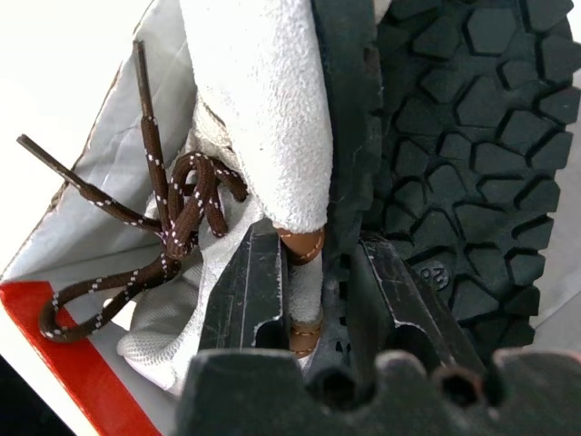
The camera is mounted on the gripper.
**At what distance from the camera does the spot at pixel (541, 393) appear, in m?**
Close to 0.05 m.

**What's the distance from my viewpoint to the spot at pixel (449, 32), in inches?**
The camera is 4 in from the spot at pixel (449, 32).

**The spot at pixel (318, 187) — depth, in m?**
That's 0.07 m.

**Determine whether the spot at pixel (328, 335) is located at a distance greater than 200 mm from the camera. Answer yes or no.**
No.

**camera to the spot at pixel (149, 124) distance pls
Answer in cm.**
12 cm.

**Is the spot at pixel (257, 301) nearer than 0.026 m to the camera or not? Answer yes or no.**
No.

